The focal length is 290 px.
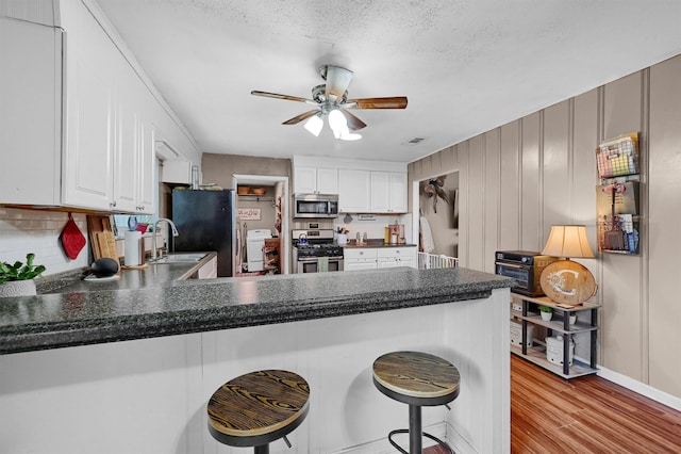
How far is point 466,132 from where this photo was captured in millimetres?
3674

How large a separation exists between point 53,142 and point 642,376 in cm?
380

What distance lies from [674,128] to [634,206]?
55 centimetres

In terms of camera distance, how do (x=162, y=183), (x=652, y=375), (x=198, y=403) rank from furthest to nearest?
(x=162, y=183), (x=652, y=375), (x=198, y=403)

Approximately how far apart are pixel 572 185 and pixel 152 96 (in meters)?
3.70

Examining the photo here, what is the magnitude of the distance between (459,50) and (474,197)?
225cm

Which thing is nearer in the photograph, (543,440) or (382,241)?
(543,440)

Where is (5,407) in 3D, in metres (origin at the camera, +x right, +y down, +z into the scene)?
(-0.96, 0.52, 0.84)

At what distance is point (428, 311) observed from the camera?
1.43 metres

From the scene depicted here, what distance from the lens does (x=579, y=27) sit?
5.63 ft

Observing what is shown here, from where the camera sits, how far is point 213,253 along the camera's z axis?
3.47 metres

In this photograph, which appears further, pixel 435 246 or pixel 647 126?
pixel 435 246

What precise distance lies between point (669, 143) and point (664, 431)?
1837mm

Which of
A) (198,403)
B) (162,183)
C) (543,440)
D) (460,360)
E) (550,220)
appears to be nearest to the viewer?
(198,403)

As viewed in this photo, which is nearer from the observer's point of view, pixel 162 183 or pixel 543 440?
pixel 543 440

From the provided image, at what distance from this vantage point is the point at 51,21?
4.01ft

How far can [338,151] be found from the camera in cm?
462

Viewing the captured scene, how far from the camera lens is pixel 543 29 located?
1730mm

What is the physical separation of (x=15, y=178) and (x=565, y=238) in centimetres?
344

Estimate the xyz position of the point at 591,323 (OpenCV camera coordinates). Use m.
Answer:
(2.08, 0.80, 2.44)

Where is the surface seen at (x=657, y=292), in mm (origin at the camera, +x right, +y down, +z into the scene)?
(2229, 461, 2068)

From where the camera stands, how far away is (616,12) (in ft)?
5.24

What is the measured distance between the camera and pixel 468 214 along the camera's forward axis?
3.94m
